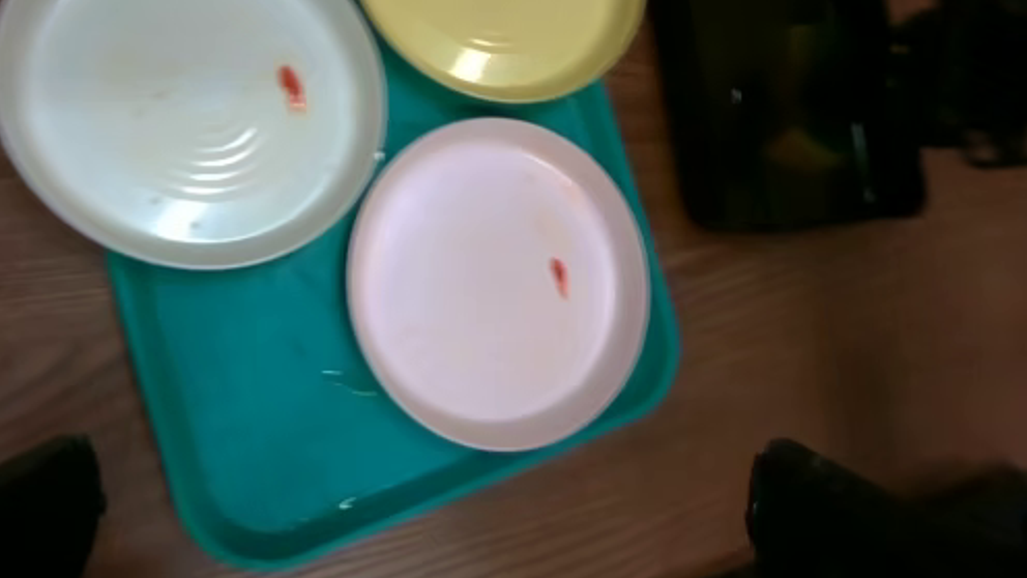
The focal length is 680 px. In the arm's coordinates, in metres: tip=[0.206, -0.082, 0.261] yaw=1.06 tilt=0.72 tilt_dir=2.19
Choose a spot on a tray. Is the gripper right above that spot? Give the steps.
Tray: pixel (257, 436)
Where the gripper would land: (237, 382)
Gap right in the picture ~ 0.012 m
Gap up in the picture ~ -0.027 m
Picture right, in the arm's axes = (cos(yaw), sin(yaw)) = (cos(1.06), sin(1.06)) = (0.489, 0.872)
Picture up, in the arm's axes = (-sin(yaw), cos(yaw)) = (-0.872, 0.489)
Move = gap right * picture right + gap up * picture up = 0.012 * (0.489, 0.872) + (-0.027) * (-0.872, 0.489) = (0.029, -0.003) m
Goal = tip + move = (0.206, -0.082) + (0.029, -0.003) = (0.235, -0.085) m
Distance to move = sqrt(0.029**2 + (-0.003)**2) = 0.029 m
Lined up (within 0.02 m)? 0.029 >= 0.02, so no
